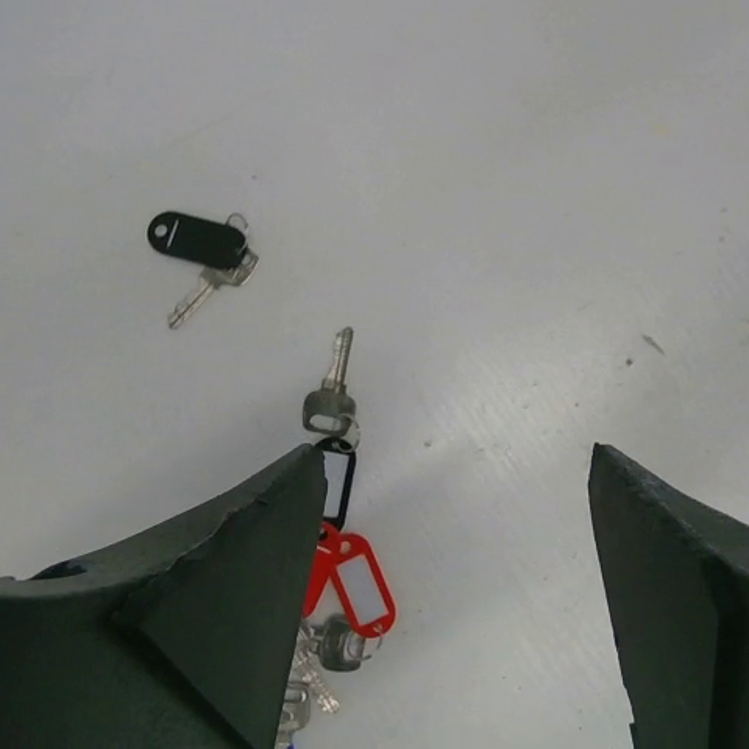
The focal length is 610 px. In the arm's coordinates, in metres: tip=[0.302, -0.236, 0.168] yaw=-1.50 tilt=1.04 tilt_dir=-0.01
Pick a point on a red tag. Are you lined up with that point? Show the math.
Red tag: pixel (367, 599)
Spot straight below the gripper: (423, 465)
Gap right in the picture: about -0.025 m
Gap up in the picture: about -0.062 m
Picture right, in the arm's axes = (cos(yaw), sin(yaw)) = (cos(-1.50), sin(-1.50)) = (0.071, -0.997)
Picture up, in the arm's axes = (-sin(yaw), cos(yaw)) = (0.997, 0.071)
Move = gap right * picture right + gap up * picture up = -0.025 * (0.071, -0.997) + (-0.062) * (0.997, 0.071) = (-0.064, 0.021) m
Goal = tip + move = (0.302, -0.236) + (-0.064, 0.021) = (0.238, -0.215) m
Length of the move = sqrt((-0.064)^2 + 0.021^2) = 0.067 m
Lined up (within 0.02 m)? 0.067 >= 0.02, so no
